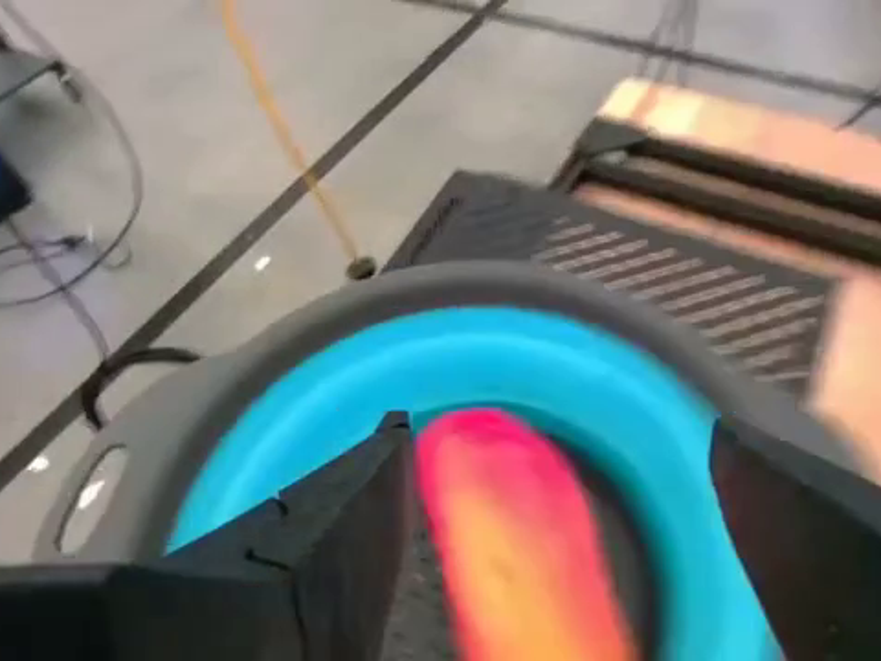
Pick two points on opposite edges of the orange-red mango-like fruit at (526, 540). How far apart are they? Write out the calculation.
True size ≈ 5.2 cm
Edge pixels: (441, 562), (596, 523)
Apparent size = sqrt((596 - 441)^2 + (562 - 523)^2) = 160 px
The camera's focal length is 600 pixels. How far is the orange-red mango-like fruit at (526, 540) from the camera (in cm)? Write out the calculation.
Distance = focal length * true size / apparent size = 600 * 5.2 / 160 = 19.5 cm
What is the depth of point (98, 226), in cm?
185.2
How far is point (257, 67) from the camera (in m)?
2.411
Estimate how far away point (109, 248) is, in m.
1.788
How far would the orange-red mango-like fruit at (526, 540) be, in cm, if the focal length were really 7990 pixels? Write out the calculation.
Distance = focal length * true size / apparent size = 7990 * 5.2 / 160 = 259.7 cm
